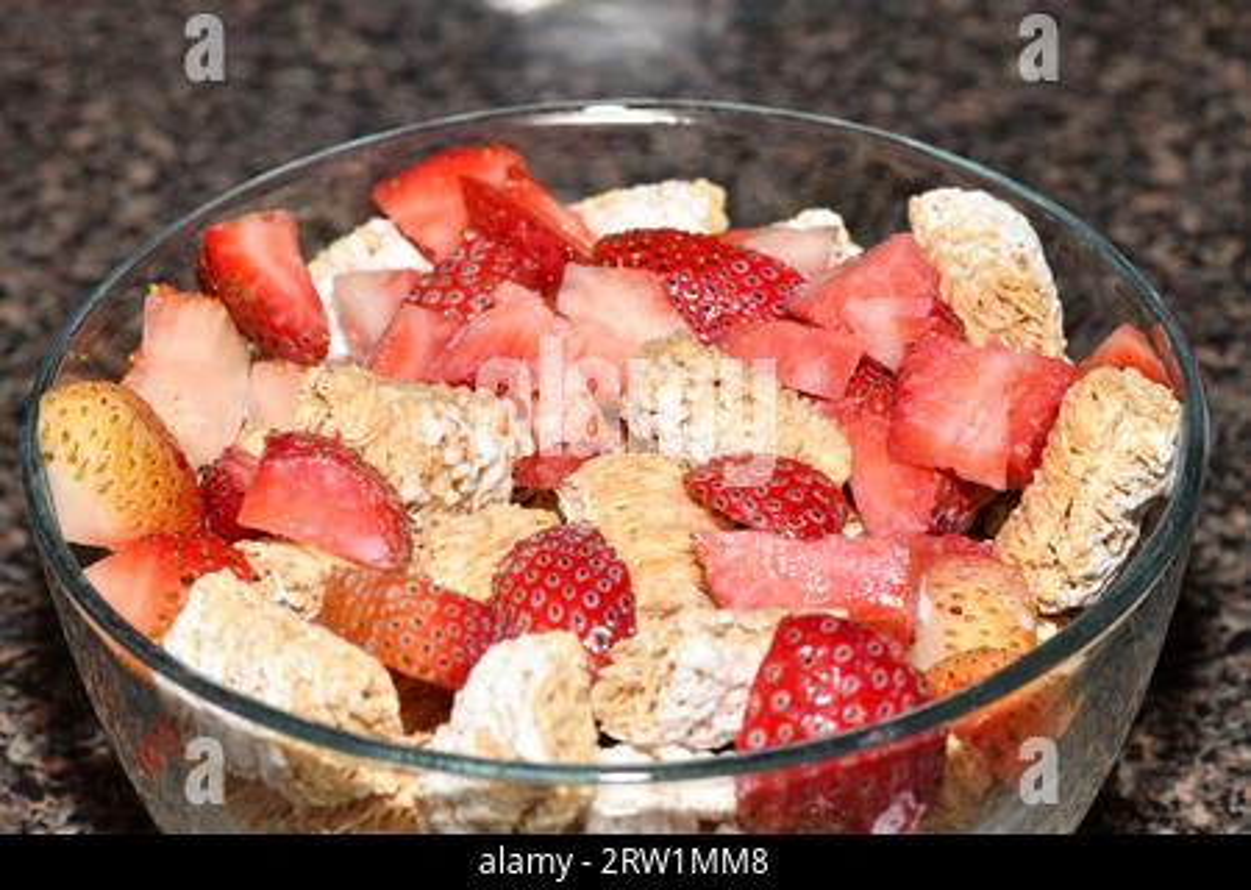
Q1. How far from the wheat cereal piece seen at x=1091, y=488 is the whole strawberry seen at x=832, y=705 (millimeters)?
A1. 59 mm.

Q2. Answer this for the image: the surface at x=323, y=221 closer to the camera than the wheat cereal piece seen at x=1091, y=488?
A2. No.

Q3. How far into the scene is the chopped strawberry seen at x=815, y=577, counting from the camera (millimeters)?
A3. 428 mm.

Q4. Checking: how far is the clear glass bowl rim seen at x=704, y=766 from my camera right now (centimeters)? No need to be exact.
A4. 38 cm.

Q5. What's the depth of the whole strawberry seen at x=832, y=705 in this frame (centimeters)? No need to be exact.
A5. 40 cm.

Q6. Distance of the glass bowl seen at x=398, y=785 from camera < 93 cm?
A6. Yes.

